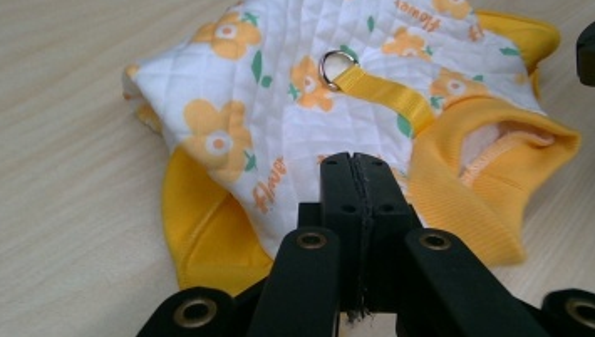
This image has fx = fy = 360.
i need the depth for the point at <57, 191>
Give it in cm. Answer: Depth: 14.9 centimeters.
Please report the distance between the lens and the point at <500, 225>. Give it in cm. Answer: Depth: 12.2 centimeters.
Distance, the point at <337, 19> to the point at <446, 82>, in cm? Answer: Looks like 6.4 centimeters.
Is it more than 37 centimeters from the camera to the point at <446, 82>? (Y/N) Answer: N.
